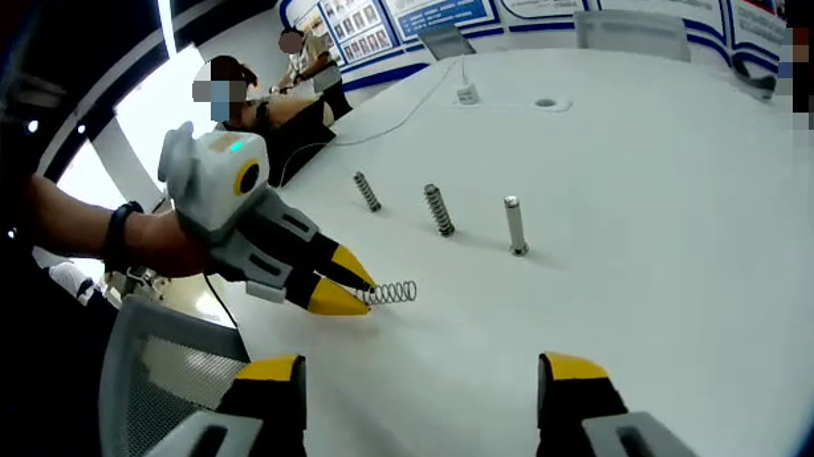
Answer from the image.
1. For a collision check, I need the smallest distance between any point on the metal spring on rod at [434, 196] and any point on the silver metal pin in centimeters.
6.7
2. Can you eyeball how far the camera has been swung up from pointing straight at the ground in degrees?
53
